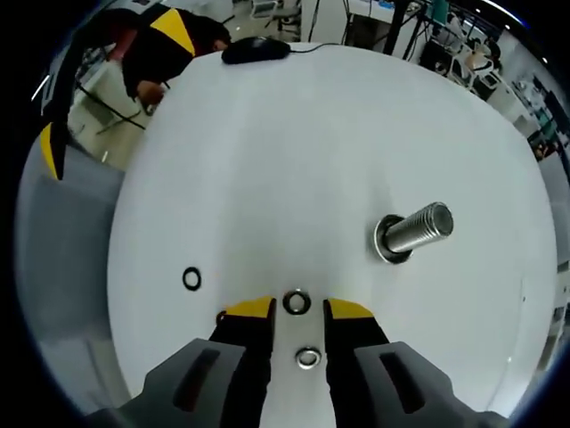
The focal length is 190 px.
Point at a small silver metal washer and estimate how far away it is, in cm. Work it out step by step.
Position in the image: (287, 302)
Edges: (282, 302), (311, 302)
Size in the image = 311 - 282 = 29 px
True size ≈ 2.0 cm
Depth = focal length × true size / size in the image = 190 × 2.0 / 29 = 13.1 cm
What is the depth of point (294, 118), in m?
0.169
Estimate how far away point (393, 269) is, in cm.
12.6
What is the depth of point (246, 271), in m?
0.128
